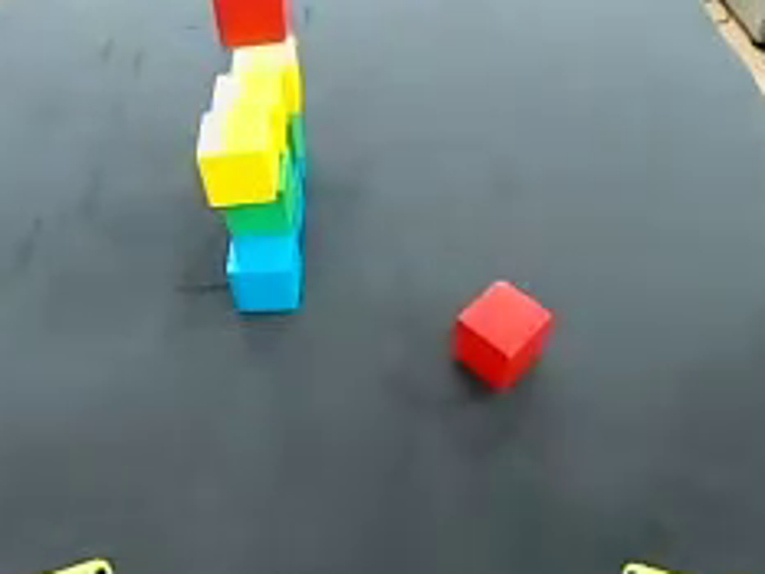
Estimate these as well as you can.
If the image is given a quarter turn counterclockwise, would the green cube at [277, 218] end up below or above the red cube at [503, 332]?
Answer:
below
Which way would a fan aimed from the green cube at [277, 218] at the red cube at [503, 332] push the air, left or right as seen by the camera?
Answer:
right
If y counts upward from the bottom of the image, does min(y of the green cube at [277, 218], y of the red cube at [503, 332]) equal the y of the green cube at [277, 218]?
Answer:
no
